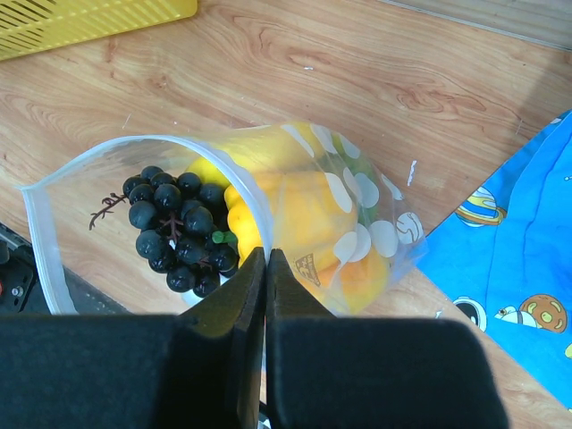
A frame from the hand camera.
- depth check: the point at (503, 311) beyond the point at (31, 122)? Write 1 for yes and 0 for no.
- 0
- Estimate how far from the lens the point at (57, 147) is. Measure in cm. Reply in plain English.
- Roughly 46.6 cm from the viewpoint.
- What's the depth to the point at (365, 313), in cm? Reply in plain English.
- Depth: 35.5 cm.
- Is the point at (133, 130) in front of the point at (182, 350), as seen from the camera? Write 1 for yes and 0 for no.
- 0
